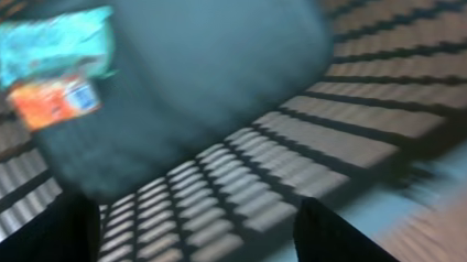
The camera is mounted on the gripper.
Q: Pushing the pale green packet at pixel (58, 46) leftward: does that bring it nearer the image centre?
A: No
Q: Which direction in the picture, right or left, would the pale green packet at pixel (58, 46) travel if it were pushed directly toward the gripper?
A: Right
